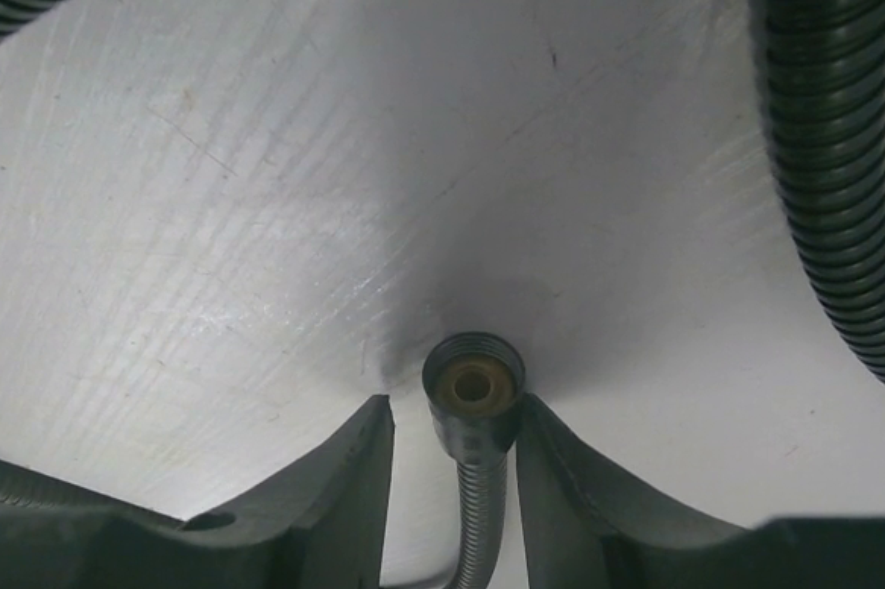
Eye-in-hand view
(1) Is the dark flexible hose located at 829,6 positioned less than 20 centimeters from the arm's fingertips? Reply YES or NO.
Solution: YES
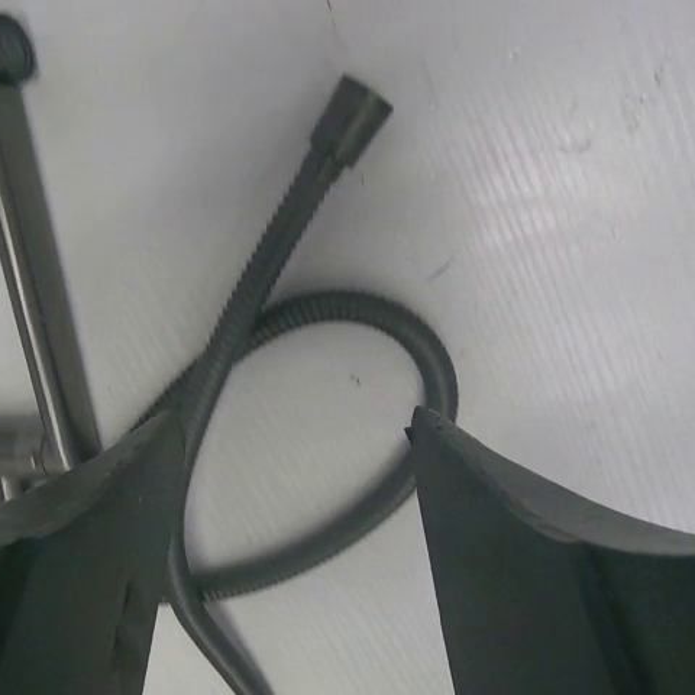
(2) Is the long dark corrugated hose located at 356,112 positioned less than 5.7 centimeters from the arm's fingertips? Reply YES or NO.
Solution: NO
